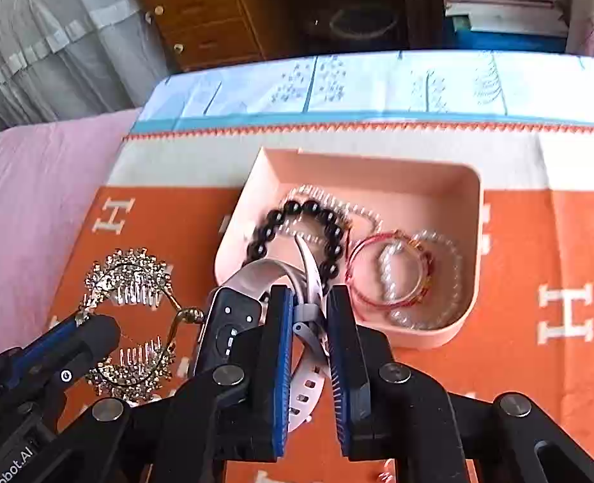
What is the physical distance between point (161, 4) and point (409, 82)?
1076mm

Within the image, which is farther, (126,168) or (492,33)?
(492,33)

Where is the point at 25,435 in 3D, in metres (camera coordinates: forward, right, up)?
(0.085, -0.080, -0.060)

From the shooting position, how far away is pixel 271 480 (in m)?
0.236

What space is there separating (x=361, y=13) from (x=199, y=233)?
120.6cm

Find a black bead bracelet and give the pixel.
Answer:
[330, 234]

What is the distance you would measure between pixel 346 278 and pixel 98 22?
4.202ft

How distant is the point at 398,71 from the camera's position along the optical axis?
39.5 cm

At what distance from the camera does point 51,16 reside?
1.024m

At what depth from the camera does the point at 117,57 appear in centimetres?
117.3

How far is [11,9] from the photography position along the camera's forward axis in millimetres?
1018

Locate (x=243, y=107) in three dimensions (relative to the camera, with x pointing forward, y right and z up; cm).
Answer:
(43.1, -6.2, 15.4)

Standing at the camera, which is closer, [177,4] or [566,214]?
[566,214]

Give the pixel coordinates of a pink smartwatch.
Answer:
[232, 320]

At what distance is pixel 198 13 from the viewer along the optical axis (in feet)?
3.570

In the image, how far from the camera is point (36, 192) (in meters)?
0.691

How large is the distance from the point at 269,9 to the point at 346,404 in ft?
4.495

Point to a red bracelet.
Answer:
(384, 269)

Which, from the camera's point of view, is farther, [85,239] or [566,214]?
[85,239]

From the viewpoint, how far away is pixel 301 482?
0.231m
